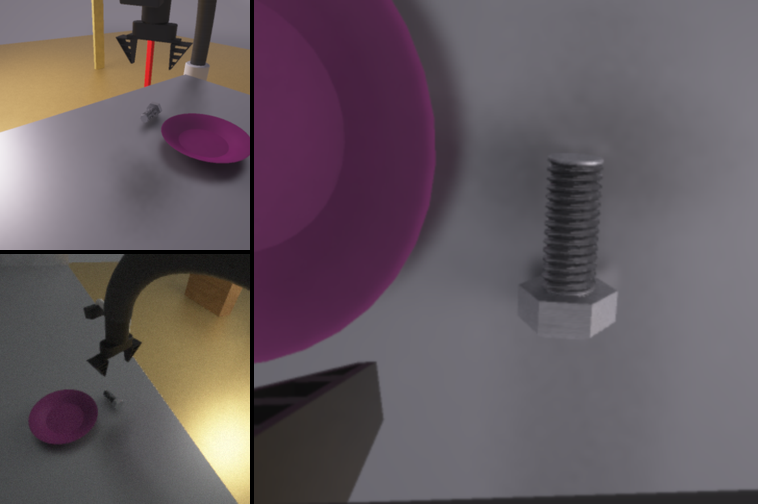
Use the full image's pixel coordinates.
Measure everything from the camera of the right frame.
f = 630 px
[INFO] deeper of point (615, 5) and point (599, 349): Point (599, 349).
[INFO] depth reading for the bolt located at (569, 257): 21.7 centimeters.
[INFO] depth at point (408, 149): 22.2 centimeters.
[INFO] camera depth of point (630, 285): 24.3 centimeters.
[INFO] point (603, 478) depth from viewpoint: 26.8 centimeters.
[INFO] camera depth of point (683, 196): 23.0 centimeters.
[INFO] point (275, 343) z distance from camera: 24.6 centimeters.
